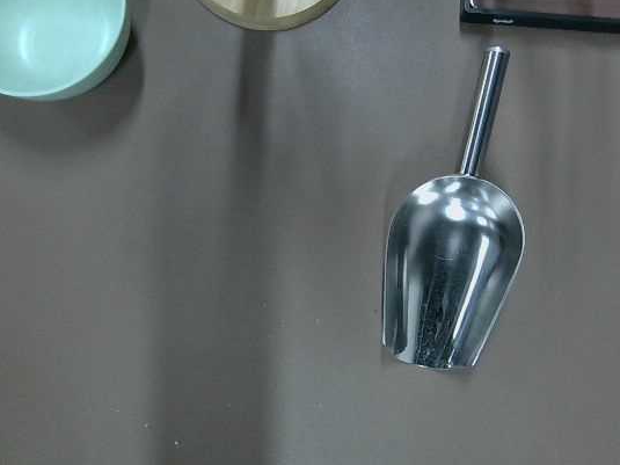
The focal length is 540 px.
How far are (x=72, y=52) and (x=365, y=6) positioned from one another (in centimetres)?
24.0

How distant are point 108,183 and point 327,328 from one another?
209 millimetres

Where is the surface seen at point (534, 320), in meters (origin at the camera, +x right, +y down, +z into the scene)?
(0.176, 0.069, 0.411)

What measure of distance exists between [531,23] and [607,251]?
193mm

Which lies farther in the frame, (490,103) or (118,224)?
(118,224)

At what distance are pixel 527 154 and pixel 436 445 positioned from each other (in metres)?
0.24

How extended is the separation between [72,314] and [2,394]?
0.08m

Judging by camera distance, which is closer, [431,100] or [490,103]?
[490,103]

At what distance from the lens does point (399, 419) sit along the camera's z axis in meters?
0.41

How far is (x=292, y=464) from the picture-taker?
1.345 ft

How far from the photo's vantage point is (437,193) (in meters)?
0.38

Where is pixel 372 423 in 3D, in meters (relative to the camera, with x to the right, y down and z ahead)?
(0.048, 0.147, 0.410)

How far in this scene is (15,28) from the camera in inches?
17.10

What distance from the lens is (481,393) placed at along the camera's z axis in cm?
40.8

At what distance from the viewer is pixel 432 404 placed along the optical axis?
1.342 ft

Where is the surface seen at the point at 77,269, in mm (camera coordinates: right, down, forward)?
(-183, 29, 430)

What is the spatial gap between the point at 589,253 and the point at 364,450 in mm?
234

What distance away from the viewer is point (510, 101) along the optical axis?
0.43 m

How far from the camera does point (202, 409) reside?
41.6 cm

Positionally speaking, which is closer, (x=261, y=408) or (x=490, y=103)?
(x=490, y=103)

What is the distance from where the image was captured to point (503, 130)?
425mm
